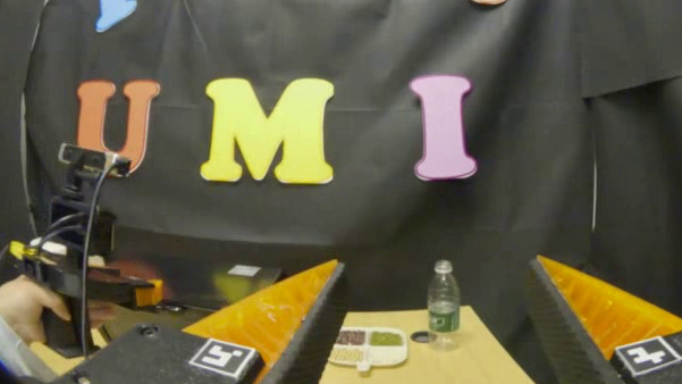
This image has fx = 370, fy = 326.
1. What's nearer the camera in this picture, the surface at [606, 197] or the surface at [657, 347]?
The surface at [657, 347]
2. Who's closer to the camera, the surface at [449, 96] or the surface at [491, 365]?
The surface at [491, 365]
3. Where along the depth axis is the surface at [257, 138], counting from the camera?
915 mm
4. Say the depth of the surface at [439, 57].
879 mm
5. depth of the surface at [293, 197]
919 mm
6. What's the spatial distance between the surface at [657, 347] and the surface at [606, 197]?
944 mm
